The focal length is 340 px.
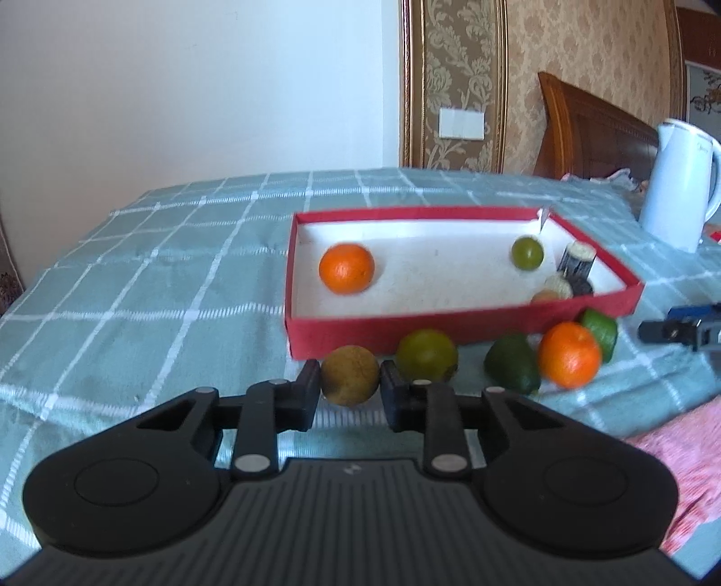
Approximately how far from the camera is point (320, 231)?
1.158 feet

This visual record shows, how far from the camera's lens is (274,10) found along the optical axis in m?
0.633

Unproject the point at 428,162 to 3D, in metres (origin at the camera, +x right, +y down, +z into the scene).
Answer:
(0.225, -0.358, 0.911)

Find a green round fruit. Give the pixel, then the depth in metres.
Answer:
[526,253], 0.292 metres

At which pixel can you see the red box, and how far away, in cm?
(405, 331), 19.8 cm

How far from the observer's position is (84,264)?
33.0 cm

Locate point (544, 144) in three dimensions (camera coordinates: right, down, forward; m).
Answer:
(0.733, -0.534, 1.036)

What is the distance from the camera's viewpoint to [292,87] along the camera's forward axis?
76.5cm

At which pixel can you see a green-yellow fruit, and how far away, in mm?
(426,355), 175 mm

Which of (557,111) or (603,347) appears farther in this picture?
(557,111)

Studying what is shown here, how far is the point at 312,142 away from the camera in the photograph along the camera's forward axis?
33.72 inches

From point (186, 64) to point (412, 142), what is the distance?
64.8 centimetres

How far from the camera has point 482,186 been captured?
58.5 cm

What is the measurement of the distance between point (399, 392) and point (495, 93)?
110.1 centimetres

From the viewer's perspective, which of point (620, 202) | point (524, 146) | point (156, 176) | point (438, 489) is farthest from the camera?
point (524, 146)

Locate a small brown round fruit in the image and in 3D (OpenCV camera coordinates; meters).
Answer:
(349, 375), at (0.000, 0.038, 0.138)

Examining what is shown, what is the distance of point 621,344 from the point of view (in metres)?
0.204

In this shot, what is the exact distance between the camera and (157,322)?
0.791ft

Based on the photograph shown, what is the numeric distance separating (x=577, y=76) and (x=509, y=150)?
59.8 cm

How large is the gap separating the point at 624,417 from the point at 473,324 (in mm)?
125
